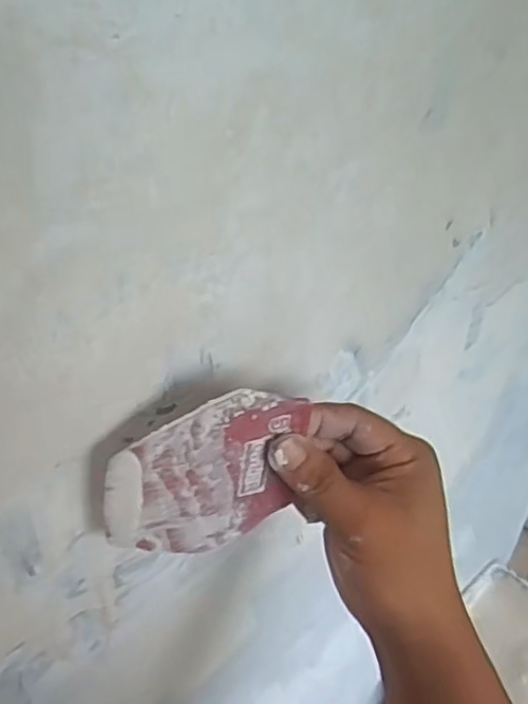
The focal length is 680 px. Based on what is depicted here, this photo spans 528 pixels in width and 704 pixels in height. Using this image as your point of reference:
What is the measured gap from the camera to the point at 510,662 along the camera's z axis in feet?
3.213

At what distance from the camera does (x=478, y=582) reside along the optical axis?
1.019 metres

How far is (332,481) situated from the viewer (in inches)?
13.14

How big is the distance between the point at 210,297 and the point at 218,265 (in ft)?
0.053

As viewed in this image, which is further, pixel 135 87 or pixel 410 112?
pixel 410 112

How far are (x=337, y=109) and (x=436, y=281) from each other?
0.604 feet

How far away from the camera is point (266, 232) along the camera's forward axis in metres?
0.321

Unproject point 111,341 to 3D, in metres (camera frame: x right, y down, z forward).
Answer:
(-0.065, -0.005, 0.286)

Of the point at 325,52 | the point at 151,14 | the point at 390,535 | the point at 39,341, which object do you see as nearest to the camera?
the point at 151,14

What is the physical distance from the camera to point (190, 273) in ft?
0.988

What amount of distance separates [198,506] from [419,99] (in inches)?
9.28

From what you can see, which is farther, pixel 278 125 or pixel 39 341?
pixel 278 125

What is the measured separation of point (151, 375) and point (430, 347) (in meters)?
0.261

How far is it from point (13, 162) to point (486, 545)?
94.2cm

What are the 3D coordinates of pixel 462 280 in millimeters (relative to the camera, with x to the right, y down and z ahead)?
(139, -51, 488)

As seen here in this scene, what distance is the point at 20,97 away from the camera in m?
0.210

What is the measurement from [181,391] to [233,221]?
0.088 m

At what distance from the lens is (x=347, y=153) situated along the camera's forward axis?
33.4 centimetres

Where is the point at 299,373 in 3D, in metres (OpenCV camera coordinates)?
(0.021, 0.012, 0.403)

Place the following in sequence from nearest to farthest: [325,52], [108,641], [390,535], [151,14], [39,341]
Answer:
[151,14] → [39,341] → [325,52] → [390,535] → [108,641]

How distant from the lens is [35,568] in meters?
0.319

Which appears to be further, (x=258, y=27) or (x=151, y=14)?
(x=258, y=27)

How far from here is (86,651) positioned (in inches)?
15.11
